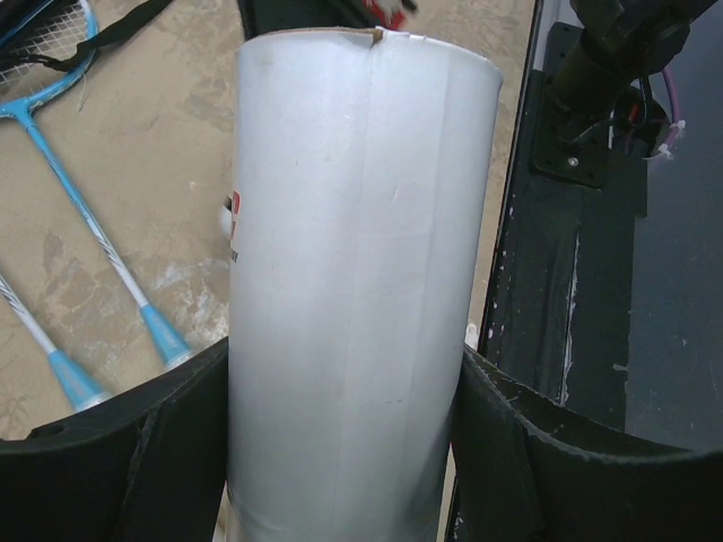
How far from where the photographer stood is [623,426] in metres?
0.321

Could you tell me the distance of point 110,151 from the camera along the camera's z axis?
361 mm

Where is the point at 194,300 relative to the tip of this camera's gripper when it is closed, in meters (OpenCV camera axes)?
(-0.120, -0.005, 0.177)

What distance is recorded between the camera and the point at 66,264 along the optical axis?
32.2 cm

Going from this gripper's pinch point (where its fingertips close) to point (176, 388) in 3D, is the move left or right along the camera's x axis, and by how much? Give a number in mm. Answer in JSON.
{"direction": "left", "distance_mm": 33}

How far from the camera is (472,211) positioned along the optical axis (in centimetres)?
9.8

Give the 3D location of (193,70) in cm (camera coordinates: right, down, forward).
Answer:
(-16.1, -18.8, 40.1)

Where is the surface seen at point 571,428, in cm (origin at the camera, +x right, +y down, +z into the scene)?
(3.5, 2.7, 7.6)

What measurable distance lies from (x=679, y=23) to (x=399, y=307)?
35.8 cm

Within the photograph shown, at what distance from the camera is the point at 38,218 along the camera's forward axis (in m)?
0.332

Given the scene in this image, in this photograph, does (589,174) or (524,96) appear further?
(524,96)

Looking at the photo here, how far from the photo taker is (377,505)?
97mm

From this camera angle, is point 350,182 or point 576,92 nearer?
point 350,182

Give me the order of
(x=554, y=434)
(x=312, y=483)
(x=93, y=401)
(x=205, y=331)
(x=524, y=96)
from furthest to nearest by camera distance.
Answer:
(x=524, y=96) → (x=205, y=331) → (x=93, y=401) → (x=312, y=483) → (x=554, y=434)

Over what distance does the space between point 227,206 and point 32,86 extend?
198 mm

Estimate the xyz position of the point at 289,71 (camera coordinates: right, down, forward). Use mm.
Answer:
(-15, -38, 82)

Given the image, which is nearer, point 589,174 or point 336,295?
point 336,295

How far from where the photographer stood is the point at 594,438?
70 mm

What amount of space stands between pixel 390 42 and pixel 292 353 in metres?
0.062

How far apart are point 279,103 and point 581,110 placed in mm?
407

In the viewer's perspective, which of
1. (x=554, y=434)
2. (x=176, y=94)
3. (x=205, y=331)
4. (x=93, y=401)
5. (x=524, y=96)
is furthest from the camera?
(x=524, y=96)

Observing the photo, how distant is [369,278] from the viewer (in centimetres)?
8.7

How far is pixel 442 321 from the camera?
0.096 metres

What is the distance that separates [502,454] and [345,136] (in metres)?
0.066

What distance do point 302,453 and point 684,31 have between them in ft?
1.288

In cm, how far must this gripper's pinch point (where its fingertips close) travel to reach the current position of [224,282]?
21.1

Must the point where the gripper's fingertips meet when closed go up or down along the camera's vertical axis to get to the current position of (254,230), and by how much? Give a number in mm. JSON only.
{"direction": "up", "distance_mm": 33}
